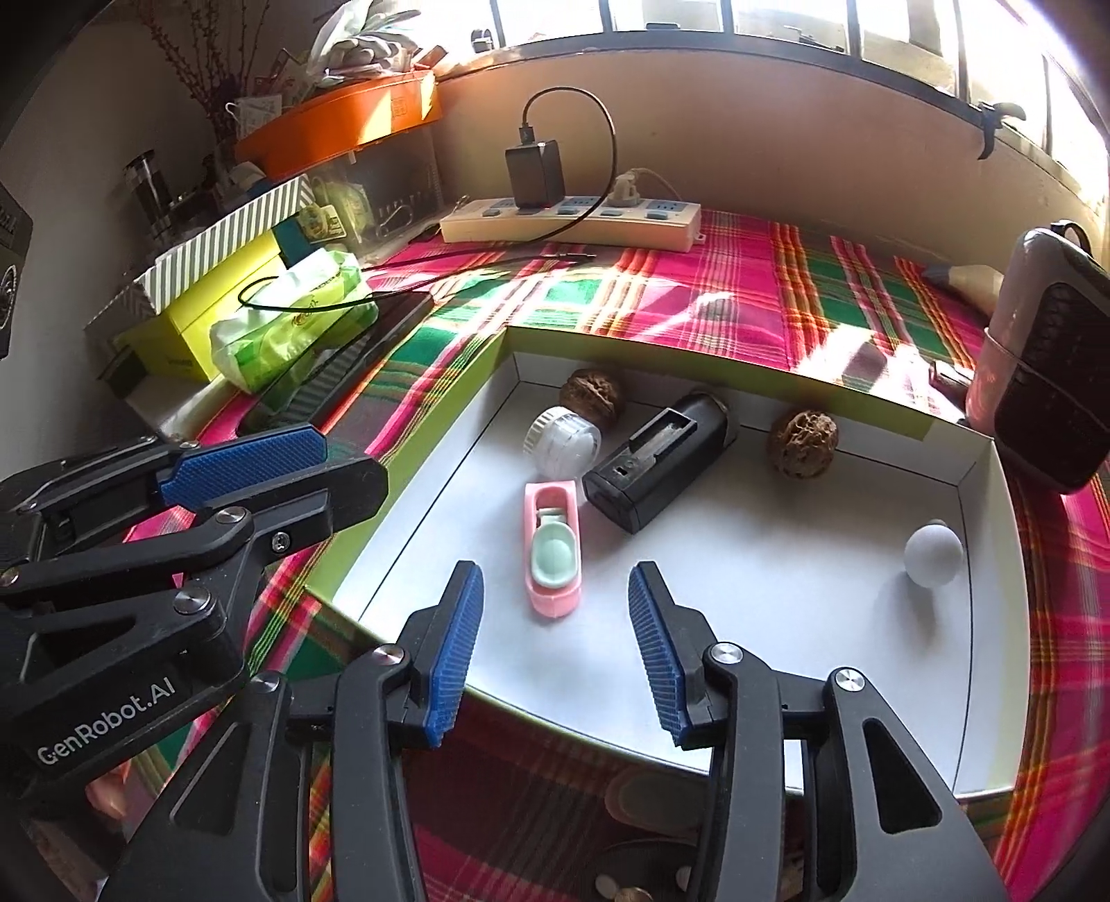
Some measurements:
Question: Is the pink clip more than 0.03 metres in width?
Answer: No

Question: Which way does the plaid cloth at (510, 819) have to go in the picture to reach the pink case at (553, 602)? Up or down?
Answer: Up

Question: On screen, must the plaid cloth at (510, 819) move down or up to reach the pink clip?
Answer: Up

